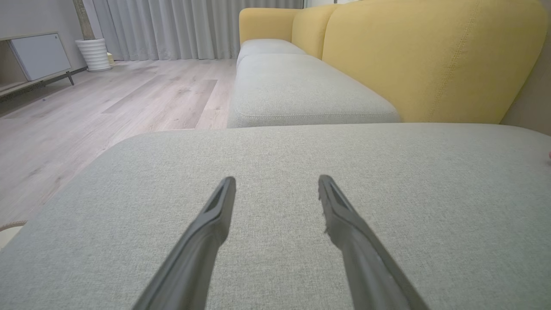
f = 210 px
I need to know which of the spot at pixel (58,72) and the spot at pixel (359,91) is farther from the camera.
spot at pixel (58,72)
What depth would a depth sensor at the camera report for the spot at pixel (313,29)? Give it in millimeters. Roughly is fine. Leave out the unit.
1644
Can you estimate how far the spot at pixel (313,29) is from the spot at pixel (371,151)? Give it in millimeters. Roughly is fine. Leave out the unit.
1659
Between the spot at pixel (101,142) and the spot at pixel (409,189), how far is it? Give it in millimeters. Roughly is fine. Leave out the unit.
1440
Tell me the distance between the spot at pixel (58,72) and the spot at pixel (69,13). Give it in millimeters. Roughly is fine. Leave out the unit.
1148
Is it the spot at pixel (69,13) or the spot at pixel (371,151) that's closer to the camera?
spot at pixel (371,151)
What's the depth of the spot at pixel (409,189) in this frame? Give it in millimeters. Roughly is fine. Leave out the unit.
279
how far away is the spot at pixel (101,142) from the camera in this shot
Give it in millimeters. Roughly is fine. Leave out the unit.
1138
